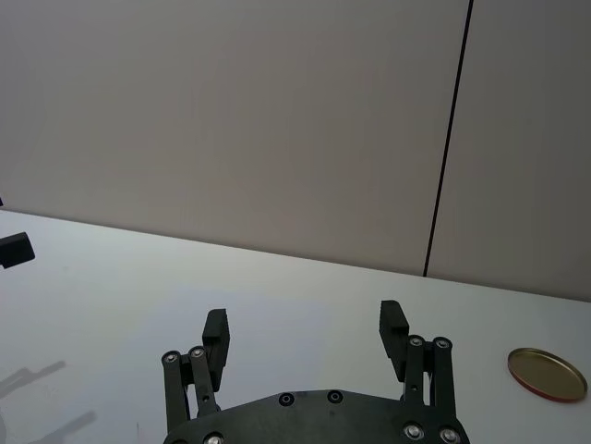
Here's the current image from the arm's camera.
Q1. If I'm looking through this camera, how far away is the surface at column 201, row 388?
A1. The distance between the camera and the surface at column 201, row 388 comes out to 12.2 cm.

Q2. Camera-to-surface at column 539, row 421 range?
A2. The distance between the camera and the surface at column 539, row 421 comes out to 31.2 cm.

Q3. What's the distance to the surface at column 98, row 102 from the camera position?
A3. The surface at column 98, row 102 lies at roughly 58.0 cm from the camera.

